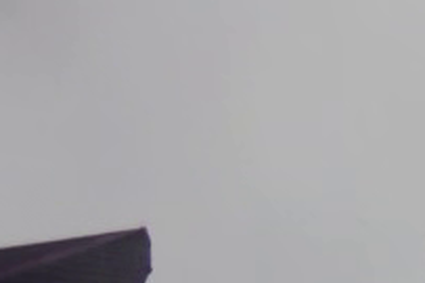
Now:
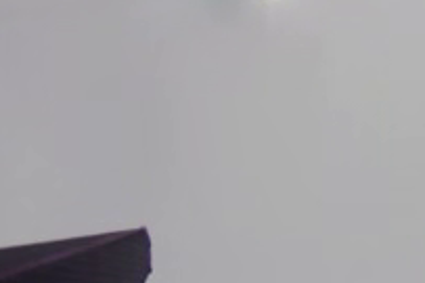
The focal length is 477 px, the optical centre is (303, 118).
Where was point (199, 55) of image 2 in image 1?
out of view
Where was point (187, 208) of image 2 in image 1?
[168, 198]
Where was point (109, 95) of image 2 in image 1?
[56, 37]
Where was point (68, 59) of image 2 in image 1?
out of view
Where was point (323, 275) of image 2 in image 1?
out of view
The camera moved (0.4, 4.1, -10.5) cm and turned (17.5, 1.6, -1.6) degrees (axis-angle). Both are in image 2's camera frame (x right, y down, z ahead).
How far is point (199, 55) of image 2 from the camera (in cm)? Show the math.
Match in image 1: out of view, so can't triangulate
Depth by eye ≈ 36.8 cm
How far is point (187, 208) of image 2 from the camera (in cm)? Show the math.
Match in image 1: (168, 198)
Lens distortion: too large to triangulate
Depth by eye ≈ 30.2 cm
